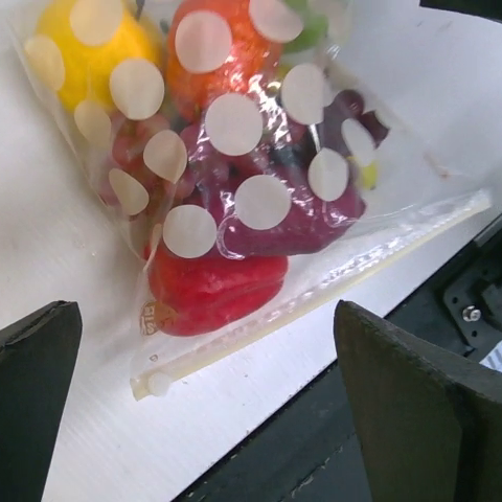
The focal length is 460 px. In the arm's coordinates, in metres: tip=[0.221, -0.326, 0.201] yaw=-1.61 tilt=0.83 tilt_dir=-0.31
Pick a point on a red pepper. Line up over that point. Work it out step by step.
Red pepper: at (217, 290)
Going straight down, the gripper lands at: (154, 272)
Gap right in the picture ≈ 0.033 m
Gap up in the picture ≈ -0.009 m
Picture right, in the arm's axes = (cos(yaw), sin(yaw)) = (cos(-1.61), sin(-1.61)) = (-0.039, -0.999)
Picture up, in the arm's axes = (-sin(yaw), cos(yaw)) = (0.999, -0.039)
Move = gap right × picture right + gap up × picture up = 0.033 × (-0.039, -0.999) + (-0.009) × (0.999, -0.039) = (-0.010, -0.033) m
New position = tip + move = (0.221, -0.326) + (-0.010, -0.033) = (0.211, -0.359) m
Length of the move = √((-0.010)² + (-0.033)²) = 0.034 m
Lined up before the move (within 0.02 m)? 0.034 ≥ 0.02, so no
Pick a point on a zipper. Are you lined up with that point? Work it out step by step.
Zipper: at (315, 286)
Going straight down, the gripper lands at: (154, 272)
Gap right in the picture ≈ 0.105 m
Gap up in the picture ≈ -0.012 m
Picture right, in the arm's axes = (cos(yaw), sin(yaw)) = (cos(-1.61), sin(-1.61)) = (-0.039, -0.999)
Picture up, in the arm's axes = (-sin(yaw), cos(yaw)) = (0.999, -0.039)
Move = gap right × picture right + gap up × picture up = 0.105 × (-0.039, -0.999) + (-0.012) × (0.999, -0.039) = (-0.016, -0.104) m
New position = tip + move = (0.221, -0.326) + (-0.016, -0.104) = (0.205, -0.430) m
Length of the move = √((-0.016)² + (-0.104)²) = 0.105 m
Lined up (within 0.02 m)? 0.105 ≥ 0.02, so no
